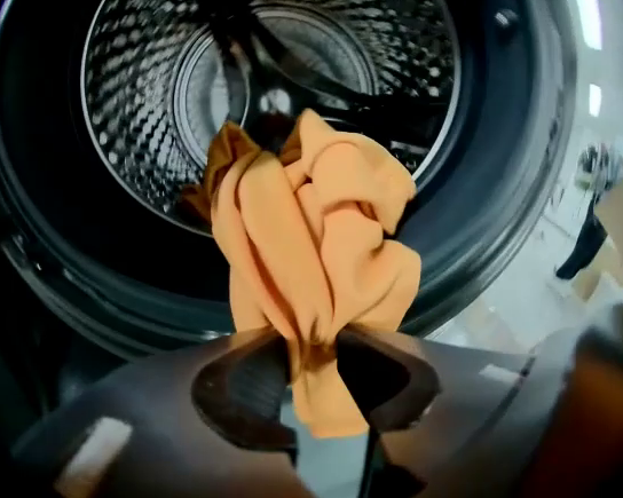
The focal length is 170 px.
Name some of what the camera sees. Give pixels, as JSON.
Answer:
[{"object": "drum", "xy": [297, 54]}, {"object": "washing machine", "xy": [503, 180]}, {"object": "orange garment", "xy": [308, 249]}]

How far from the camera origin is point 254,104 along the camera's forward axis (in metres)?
0.35

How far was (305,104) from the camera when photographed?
14.27 inches

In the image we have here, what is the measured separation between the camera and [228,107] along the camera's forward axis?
12.50 inches

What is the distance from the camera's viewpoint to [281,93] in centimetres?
34.4

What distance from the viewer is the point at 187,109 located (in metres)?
0.30

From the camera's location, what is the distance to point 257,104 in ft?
1.15

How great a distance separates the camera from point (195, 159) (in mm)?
381
